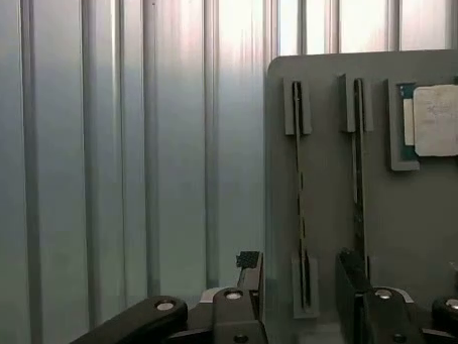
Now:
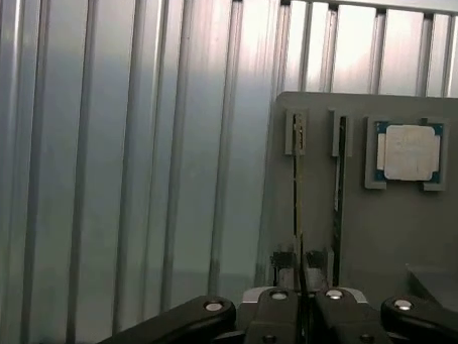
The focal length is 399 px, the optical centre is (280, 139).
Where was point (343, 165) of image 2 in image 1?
[360, 144]
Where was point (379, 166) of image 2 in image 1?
[408, 141]
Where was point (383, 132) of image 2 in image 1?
[410, 97]
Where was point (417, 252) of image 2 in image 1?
out of view
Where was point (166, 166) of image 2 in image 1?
[140, 167]
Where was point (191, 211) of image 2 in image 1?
[176, 220]
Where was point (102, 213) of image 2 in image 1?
[65, 232]
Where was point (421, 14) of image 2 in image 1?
out of view
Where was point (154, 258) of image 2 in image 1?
[136, 283]
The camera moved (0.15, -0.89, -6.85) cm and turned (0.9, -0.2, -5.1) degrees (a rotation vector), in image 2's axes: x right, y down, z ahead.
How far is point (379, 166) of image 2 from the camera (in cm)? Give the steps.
Match in image 1: (408, 141)
Lens distortion: small
With the camera's turn undone = (408, 141) rotated by (-0.9, 0.2, 5.1) degrees = (409, 159)
Disparity in x = 409 − 379 = 30 px
Pixels from centre = 409 − 280 = 129 px
Depth = (focal length × move right − pixels from centre × move ahead) ÷ disparity = (399 × 0.15 − 129 × (-6.85)) ÷ 30 = (59.85 − (-883.65)) ÷ 30 = 943.5 ÷ 30 = 31.4 cm
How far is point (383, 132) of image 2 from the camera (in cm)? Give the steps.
Match in image 1: (410, 97)
Lens distortion: small
With the camera's turn undone = (410, 97) rotated by (-0.9, 0.2, 5.1) degrees = (414, 115)
Disparity in x = 414 − 383 = 31 px
Pixels from centre = 414 − 280 = 134 px
Depth = (focal length × move right − pixels from centre × move ahead) ÷ disparity = (399 × 0.15 − 134 × (-6.85)) ÷ 31 = (59.85 − (-917.9)) ÷ 31 = 977.75 ÷ 31 = 31.5 cm
